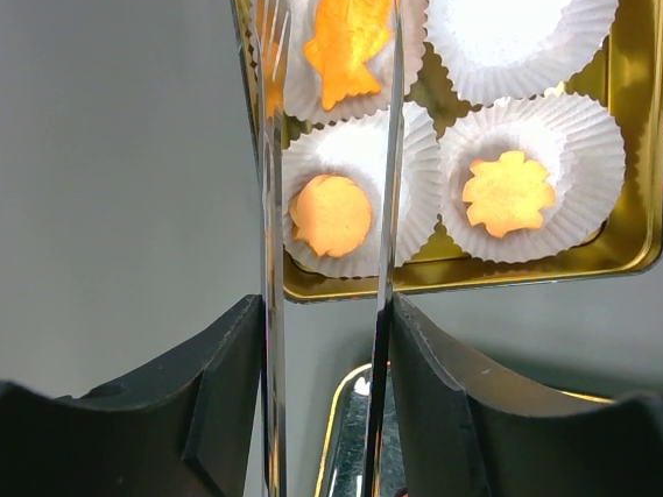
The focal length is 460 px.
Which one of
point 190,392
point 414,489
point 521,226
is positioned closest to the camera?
point 190,392

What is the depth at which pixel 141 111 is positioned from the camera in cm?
24.4

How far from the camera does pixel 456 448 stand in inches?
2.78

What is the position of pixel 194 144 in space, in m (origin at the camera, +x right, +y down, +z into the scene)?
(-0.076, -0.057, 0.248)

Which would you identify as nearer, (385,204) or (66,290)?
(385,204)

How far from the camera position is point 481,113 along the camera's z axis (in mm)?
206

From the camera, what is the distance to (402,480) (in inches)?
11.46

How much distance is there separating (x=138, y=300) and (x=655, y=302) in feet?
0.98

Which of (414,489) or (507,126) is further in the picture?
(507,126)

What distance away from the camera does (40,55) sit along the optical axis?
0.24 metres

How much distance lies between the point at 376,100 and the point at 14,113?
0.20m

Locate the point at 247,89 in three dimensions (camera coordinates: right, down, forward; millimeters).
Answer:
(-36, -68, 193)

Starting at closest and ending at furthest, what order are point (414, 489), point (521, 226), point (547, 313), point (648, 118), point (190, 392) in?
point (190, 392) → point (414, 489) → point (648, 118) → point (521, 226) → point (547, 313)

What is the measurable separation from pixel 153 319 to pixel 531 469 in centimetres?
26.1

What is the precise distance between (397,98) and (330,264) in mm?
88

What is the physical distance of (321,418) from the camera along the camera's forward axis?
286mm

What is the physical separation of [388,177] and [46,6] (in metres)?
0.20

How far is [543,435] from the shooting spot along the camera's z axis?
0.153 feet

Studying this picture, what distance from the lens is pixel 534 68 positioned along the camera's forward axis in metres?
0.20

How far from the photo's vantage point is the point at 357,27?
20.5cm

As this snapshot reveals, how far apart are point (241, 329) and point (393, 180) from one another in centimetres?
13.4

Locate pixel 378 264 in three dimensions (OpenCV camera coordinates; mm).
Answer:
(24, 8, 237)
